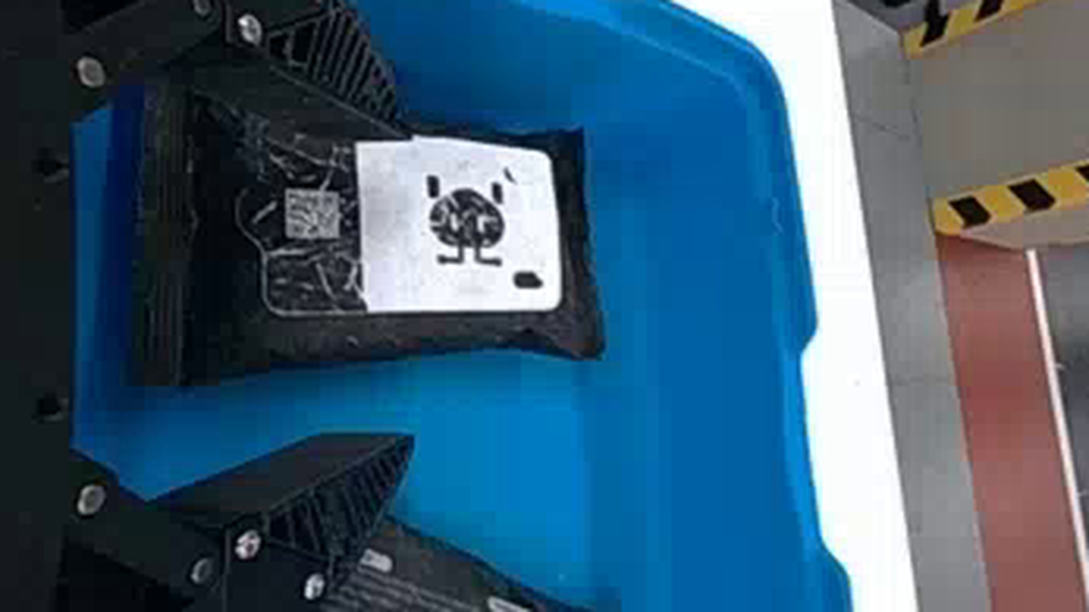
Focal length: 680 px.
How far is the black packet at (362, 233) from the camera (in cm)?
19.5
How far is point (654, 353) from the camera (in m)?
0.289
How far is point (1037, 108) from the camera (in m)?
1.991
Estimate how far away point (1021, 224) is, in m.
2.177
